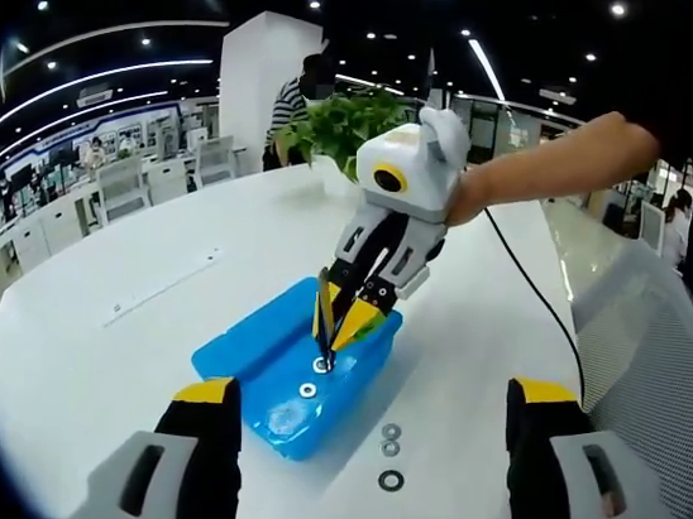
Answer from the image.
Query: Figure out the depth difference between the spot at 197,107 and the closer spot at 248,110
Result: I'd say 4.6 feet.
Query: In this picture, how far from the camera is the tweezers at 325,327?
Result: That's 0.7 feet.
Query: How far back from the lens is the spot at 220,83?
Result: Depth: 9.3 feet.
